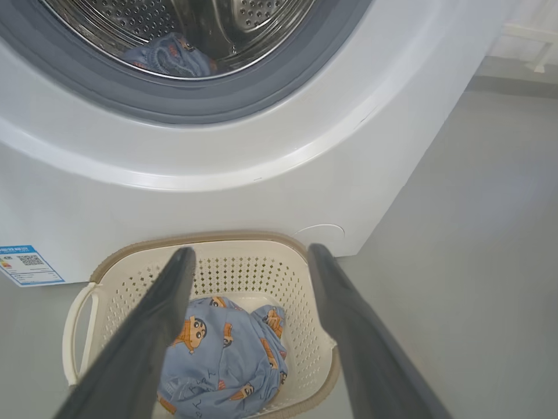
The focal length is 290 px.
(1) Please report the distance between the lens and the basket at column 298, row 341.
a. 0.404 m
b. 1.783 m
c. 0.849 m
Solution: a. 0.404 m
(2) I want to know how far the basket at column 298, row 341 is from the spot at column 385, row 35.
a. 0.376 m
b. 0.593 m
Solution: a. 0.376 m
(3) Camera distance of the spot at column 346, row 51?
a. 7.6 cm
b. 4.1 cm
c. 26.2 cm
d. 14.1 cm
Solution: c. 26.2 cm
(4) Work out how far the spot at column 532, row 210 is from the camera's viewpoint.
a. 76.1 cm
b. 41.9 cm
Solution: a. 76.1 cm
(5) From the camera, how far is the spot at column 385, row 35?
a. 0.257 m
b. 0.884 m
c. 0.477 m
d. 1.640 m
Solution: a. 0.257 m
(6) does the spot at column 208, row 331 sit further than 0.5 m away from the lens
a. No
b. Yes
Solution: a. No
